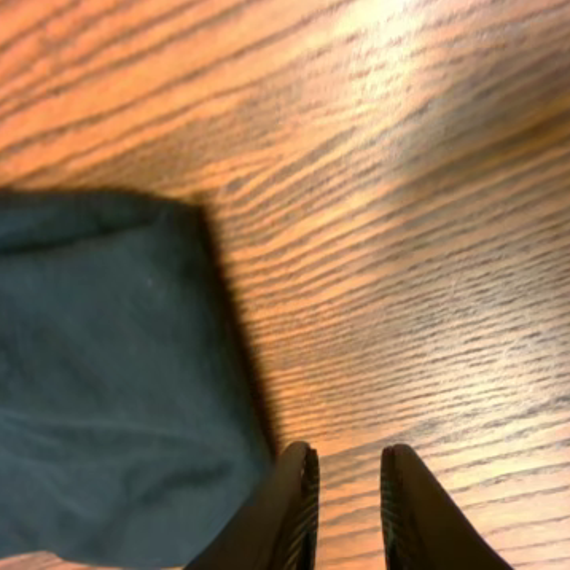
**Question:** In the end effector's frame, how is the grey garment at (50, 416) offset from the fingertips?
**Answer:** 112 mm left; 55 mm down; 81 mm forward

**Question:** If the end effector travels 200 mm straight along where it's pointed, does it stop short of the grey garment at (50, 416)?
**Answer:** No

